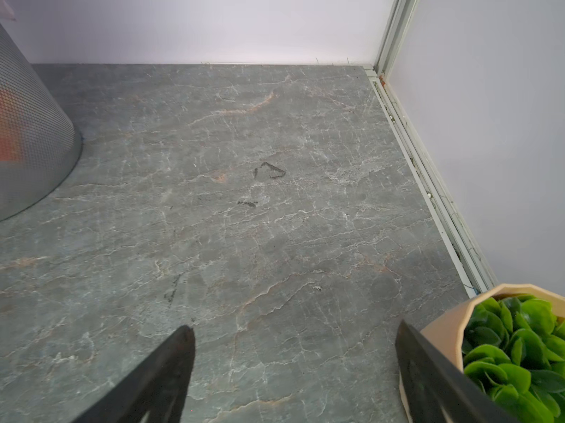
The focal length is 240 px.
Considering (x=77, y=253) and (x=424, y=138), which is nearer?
(x=77, y=253)

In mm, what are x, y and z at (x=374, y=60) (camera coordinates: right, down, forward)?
(229, -352, 568)

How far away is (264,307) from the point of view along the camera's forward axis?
0.273 m

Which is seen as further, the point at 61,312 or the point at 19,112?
the point at 19,112

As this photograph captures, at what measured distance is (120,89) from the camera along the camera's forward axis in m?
0.466

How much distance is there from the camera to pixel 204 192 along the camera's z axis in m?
0.349

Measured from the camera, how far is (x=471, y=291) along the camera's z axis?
28.5cm

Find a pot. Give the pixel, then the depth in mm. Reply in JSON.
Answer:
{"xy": [444, 340], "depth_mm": 162}

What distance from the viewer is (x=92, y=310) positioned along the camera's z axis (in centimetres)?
27.2

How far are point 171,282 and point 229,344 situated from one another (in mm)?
96

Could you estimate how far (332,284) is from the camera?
287 millimetres

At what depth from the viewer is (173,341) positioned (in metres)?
0.087

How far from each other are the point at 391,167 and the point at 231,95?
32.6cm

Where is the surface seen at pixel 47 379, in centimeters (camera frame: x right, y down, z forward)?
(-22.0, 14.8, 24.2)

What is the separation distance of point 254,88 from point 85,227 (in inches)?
14.07

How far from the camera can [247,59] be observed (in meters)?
0.543

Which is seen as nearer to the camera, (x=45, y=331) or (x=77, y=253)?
(x=45, y=331)

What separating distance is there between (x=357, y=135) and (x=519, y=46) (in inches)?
8.83
